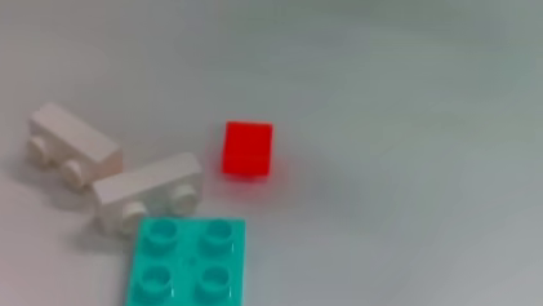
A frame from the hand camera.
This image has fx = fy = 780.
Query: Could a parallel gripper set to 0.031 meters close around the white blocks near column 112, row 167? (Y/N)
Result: Y
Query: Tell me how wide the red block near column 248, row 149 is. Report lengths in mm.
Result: 17 millimeters
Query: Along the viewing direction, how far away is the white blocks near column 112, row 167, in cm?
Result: 24.8 centimeters
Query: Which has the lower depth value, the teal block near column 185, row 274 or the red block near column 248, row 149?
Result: the teal block
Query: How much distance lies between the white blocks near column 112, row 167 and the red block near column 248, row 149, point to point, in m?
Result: 0.042 meters
